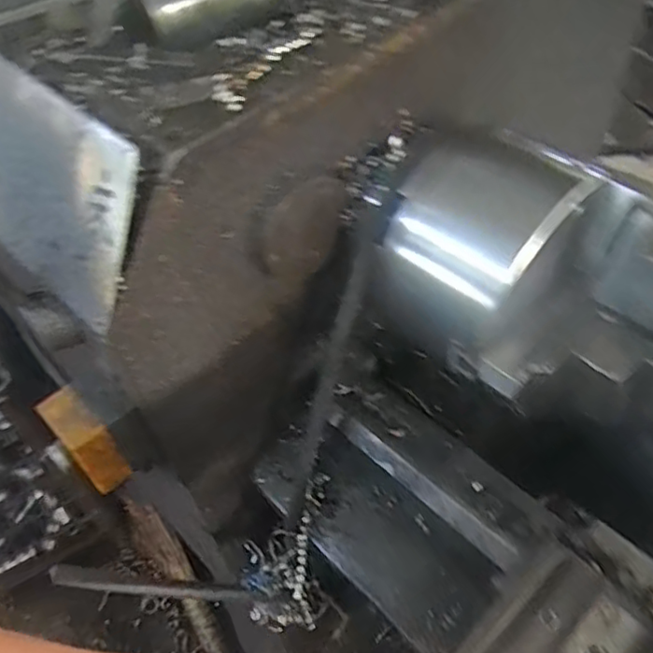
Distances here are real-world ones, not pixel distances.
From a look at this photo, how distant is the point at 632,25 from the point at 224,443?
698 mm

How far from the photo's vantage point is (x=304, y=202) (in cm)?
49.7

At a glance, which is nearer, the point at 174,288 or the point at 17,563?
the point at 174,288

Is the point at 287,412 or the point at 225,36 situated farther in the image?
the point at 287,412

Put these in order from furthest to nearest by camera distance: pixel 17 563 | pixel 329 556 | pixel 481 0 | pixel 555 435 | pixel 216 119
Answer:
pixel 17 563
pixel 555 435
pixel 329 556
pixel 481 0
pixel 216 119

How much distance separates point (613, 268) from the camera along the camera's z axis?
0.463 metres

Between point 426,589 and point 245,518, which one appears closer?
point 426,589

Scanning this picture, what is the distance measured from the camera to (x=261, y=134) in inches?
18.25

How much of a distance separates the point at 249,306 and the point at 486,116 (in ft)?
1.055

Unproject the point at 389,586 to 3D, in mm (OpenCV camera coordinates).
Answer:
(60, 250, 602)

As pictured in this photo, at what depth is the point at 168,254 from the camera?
0.458 meters

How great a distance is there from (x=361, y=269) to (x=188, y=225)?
0.153 meters

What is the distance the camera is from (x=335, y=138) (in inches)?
20.44

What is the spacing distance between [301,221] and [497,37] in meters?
0.277

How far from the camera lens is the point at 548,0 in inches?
24.12

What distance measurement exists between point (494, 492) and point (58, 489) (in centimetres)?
88.8

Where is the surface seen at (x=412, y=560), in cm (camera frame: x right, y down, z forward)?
(8.3, 22.6, 60.5)

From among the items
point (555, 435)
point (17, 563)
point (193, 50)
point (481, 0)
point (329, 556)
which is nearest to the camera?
point (193, 50)

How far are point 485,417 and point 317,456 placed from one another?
0.676 feet

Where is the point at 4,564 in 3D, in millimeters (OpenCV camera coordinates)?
(-616, 455, 1206)

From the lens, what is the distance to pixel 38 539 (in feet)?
4.014

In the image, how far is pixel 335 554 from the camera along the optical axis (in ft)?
2.092

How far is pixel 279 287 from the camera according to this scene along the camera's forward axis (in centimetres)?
55.0
